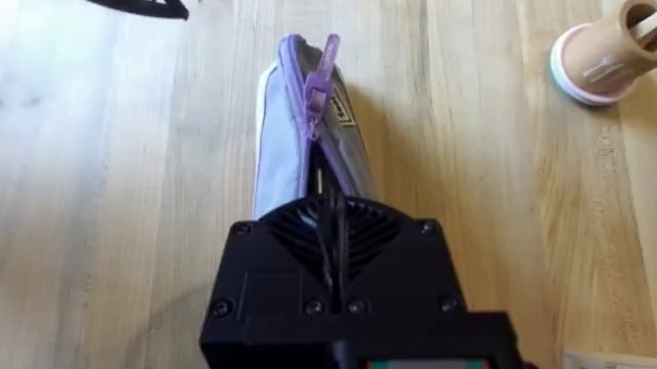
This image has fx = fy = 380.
Q: Is the gap between the camera and the spot at (520,233) smaller than 20 cm? Write 1 for yes and 0 for no.
A: 0
Q: How do the spot at (298,69) and the spot at (221,167) compare, which is closer to the camera?
A: the spot at (298,69)
Q: Could you tell me how far apart the spot at (588,347) and the spot at (454,101) really are in cm?
A: 23.3 cm
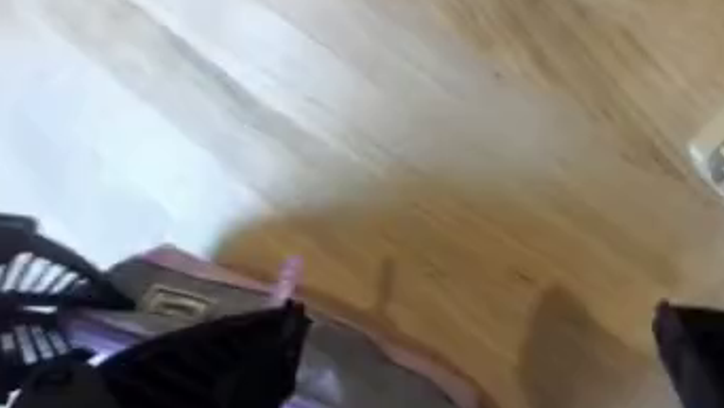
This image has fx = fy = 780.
Q: Is the gap between the camera and the spot at (695,230) smaller than 20 cm? Write 1 for yes and 0 for no.
A: 0
Q: How do the spot at (402,270) and the spot at (145,139) compare, which is closer to the camera?
A: the spot at (402,270)
Q: Could you tell me how far apart the spot at (200,49) and the spot at (695,230) really are in cm?
A: 31.0 cm
